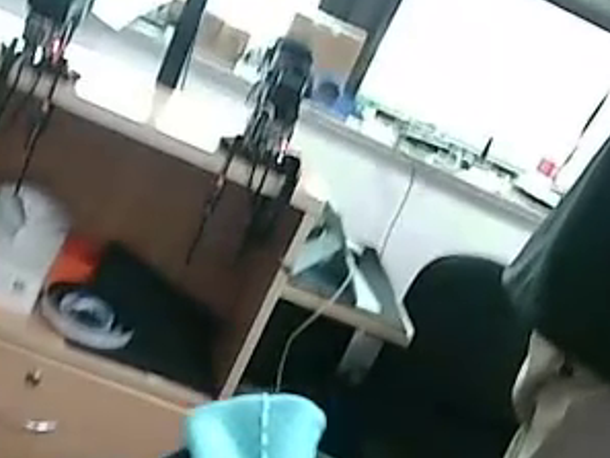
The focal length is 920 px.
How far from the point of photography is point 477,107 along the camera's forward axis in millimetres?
2515

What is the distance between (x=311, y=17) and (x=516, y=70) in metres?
0.572

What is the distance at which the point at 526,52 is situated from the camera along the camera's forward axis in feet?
8.132

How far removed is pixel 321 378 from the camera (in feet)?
6.657

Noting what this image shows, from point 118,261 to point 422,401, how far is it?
2.376 feet

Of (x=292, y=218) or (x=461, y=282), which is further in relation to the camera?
(x=461, y=282)

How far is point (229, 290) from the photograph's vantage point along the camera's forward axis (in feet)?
5.210

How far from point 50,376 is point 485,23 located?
62.05 inches

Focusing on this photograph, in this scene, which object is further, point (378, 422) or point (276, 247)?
point (378, 422)

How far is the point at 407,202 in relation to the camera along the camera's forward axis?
90.02 inches

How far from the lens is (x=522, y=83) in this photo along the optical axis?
2.500m

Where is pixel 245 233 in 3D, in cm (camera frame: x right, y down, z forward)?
(-10.1, 0.7, 157.1)

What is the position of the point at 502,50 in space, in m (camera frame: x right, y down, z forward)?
(0.516, -0.464, 2.475)

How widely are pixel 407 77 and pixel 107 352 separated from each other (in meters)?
1.363

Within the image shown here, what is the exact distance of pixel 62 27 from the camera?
52.62 inches

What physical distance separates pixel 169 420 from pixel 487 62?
4.892ft

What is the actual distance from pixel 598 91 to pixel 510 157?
0.282 metres

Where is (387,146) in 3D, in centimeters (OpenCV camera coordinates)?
(19.9, -19.7, 226.2)

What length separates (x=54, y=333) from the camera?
1.382 m

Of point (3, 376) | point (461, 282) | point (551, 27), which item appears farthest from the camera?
point (551, 27)

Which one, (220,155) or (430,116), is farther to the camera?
(430,116)

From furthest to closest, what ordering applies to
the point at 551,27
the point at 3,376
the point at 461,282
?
the point at 551,27
the point at 461,282
the point at 3,376

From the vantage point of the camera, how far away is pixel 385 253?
7.607 feet
